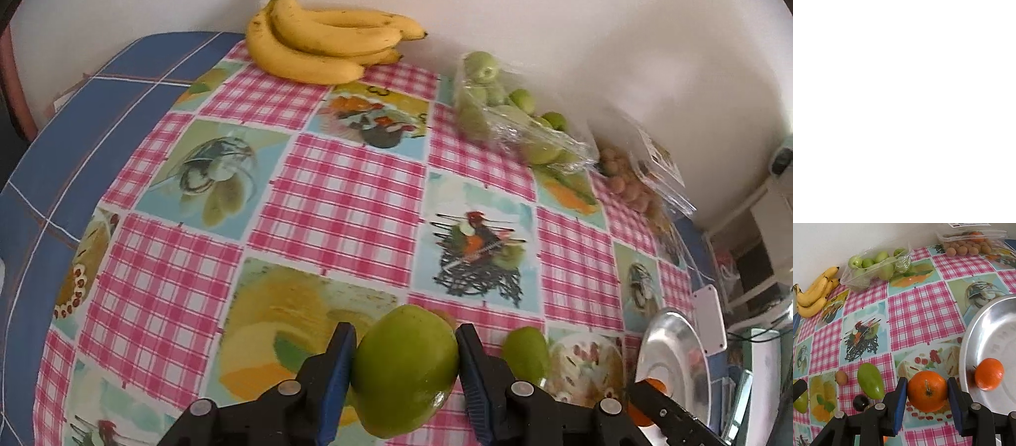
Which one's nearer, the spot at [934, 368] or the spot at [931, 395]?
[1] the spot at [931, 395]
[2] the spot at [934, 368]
1
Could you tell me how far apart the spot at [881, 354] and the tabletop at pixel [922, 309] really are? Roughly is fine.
4 inches
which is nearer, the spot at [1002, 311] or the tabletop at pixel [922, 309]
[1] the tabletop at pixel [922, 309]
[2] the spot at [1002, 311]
2
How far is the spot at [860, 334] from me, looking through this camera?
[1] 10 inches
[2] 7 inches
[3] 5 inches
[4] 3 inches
1
